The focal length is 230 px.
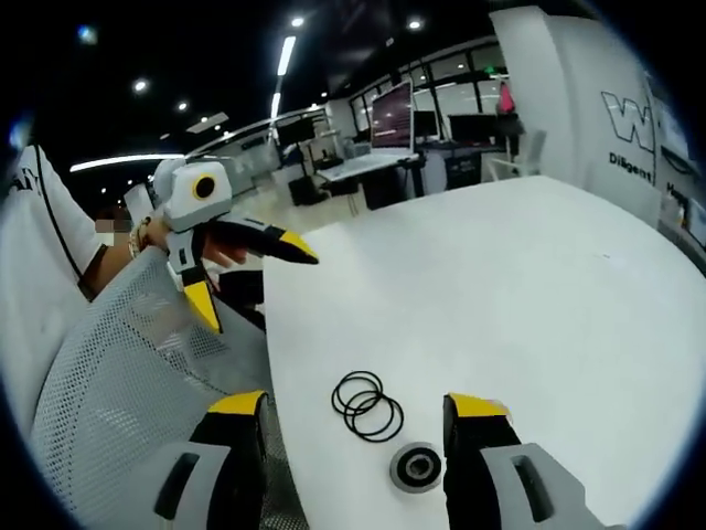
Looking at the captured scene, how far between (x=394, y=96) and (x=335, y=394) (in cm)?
78.9

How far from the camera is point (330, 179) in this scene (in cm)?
58.7

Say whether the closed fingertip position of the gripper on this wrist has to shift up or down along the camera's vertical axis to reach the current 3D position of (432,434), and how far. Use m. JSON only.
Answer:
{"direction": "down", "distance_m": 0.065}

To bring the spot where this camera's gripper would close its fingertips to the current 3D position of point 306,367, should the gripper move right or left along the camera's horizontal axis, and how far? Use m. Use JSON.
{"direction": "left", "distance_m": 0.059}

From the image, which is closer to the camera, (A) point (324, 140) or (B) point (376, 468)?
(B) point (376, 468)

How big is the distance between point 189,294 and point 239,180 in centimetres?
552.1

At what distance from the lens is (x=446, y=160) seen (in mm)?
1773

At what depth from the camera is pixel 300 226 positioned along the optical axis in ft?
9.38

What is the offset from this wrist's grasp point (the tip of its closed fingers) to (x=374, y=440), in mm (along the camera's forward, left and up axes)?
(35, -11, -72)

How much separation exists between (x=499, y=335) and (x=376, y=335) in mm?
139

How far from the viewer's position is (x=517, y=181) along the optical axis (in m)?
0.65

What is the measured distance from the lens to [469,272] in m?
0.31

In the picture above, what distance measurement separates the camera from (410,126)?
0.53m

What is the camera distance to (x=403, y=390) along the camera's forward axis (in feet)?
0.64

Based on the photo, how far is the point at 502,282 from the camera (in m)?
0.28

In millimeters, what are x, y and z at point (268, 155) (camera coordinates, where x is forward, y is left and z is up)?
(4424, 1961, 2783)

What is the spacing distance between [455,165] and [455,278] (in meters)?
1.97

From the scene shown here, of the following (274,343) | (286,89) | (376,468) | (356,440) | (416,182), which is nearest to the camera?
(376,468)

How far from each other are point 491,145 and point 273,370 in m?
2.62

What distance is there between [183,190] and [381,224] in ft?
1.32

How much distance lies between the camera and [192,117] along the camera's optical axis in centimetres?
267.3

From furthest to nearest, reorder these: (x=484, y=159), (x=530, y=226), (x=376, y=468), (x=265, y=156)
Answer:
1. (x=265, y=156)
2. (x=484, y=159)
3. (x=530, y=226)
4. (x=376, y=468)

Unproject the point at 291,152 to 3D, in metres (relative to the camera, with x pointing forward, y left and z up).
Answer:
(3.299, 1.051, 2.062)

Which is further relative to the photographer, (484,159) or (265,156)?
(265,156)

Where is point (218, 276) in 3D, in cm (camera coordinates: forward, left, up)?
(96.9, 65.0, 1.4)

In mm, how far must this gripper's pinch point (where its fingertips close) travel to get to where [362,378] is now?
96
